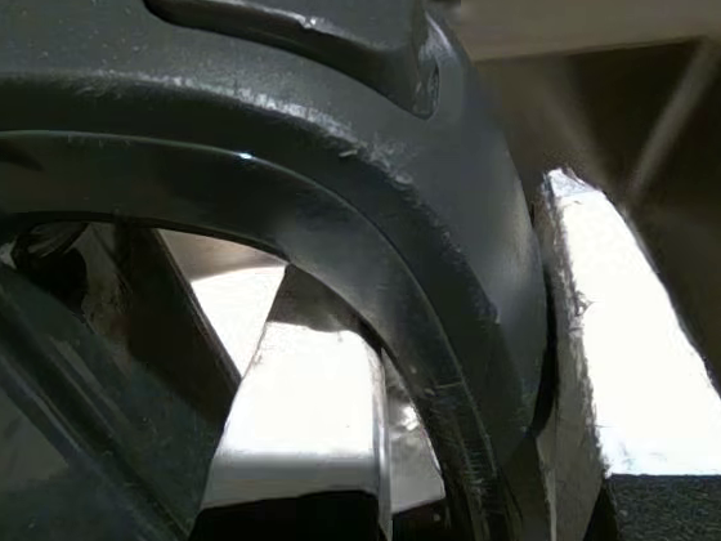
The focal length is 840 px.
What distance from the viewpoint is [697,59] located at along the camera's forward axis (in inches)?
24.16

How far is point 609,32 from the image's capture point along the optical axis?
1.969 feet

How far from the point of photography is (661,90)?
2.083ft

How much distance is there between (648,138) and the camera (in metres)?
0.683

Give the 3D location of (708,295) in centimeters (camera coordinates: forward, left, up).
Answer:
(67.5, -28.4, -2.0)

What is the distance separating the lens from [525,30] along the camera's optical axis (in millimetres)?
596

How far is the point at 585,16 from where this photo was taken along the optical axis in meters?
0.605

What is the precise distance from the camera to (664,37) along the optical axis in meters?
0.602

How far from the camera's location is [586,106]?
2.087 feet

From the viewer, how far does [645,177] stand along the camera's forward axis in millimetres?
720
